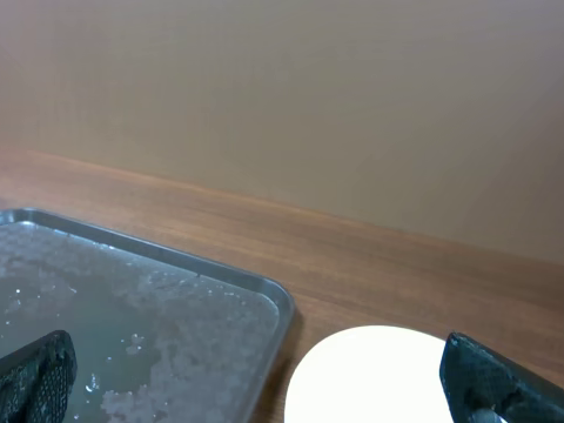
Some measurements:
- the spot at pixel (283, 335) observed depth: 347 mm
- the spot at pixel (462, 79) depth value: 514 mm
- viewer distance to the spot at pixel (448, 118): 537 mm
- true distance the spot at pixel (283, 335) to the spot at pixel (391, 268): 218 mm
